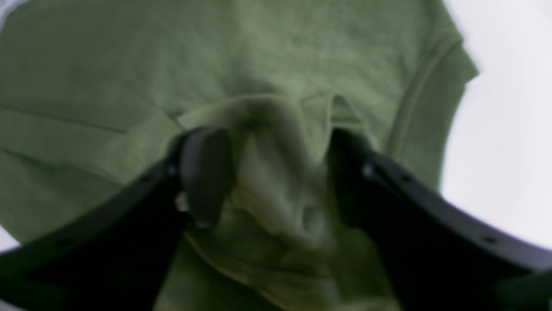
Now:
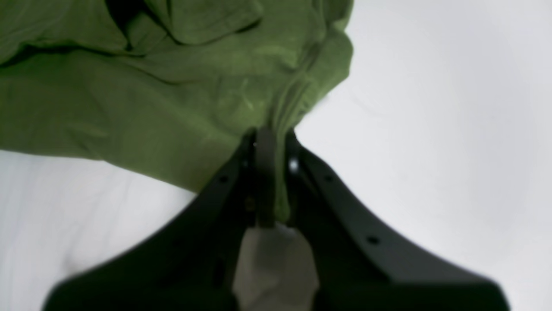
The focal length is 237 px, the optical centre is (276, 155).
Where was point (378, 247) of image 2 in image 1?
on the gripper
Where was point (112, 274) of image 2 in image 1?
on the gripper
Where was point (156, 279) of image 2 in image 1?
on the gripper
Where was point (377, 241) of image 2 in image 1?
on the gripper
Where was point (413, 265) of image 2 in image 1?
on the gripper
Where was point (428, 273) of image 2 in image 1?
on the gripper
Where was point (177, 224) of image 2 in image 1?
on the gripper
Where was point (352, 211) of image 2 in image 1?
on the gripper
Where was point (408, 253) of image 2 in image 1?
on the gripper
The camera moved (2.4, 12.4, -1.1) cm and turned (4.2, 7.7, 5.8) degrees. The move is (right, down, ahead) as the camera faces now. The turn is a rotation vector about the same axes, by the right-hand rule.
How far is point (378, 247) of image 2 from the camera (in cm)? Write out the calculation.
Match in image 1: it moves with the camera, so can't triangulate
Depth by eye ~ 5.5 cm
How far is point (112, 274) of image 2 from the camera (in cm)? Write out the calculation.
Match in image 1: it moves with the camera, so can't triangulate
Depth by eye ~ 4.9 cm
